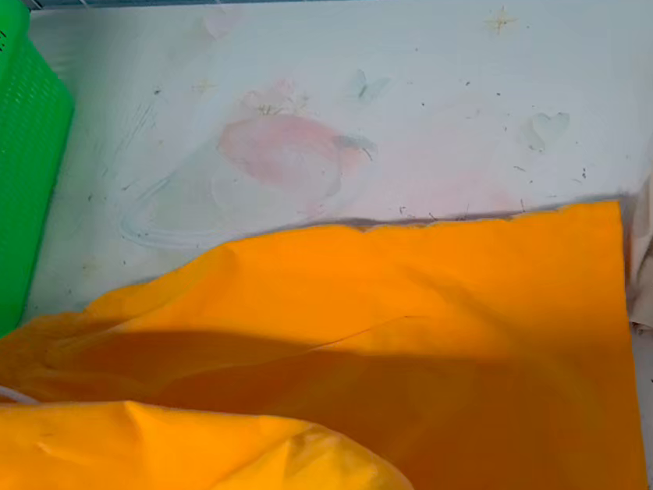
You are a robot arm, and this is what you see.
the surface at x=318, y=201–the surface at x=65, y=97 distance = 352 millimetres
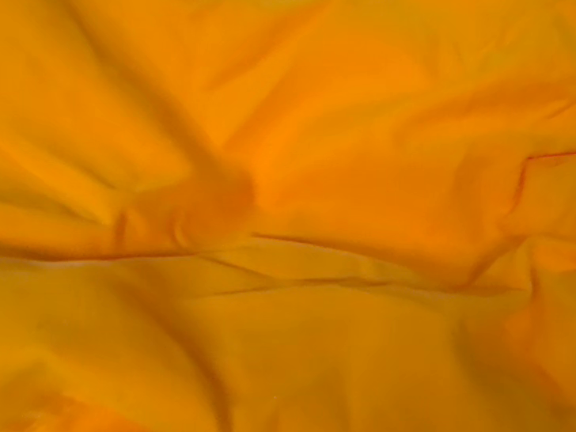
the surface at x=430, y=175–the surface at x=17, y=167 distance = 125 millimetres
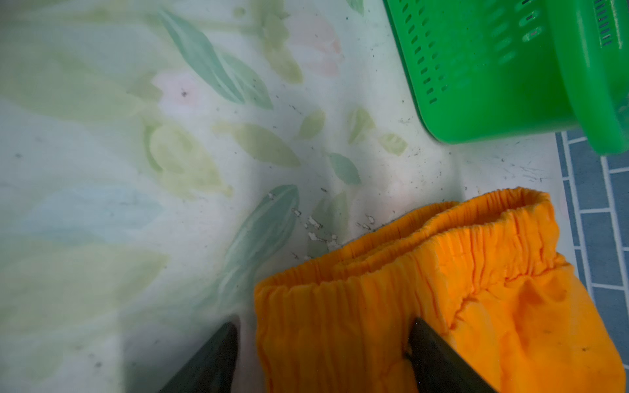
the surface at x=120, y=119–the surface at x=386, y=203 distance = 147 millimetres
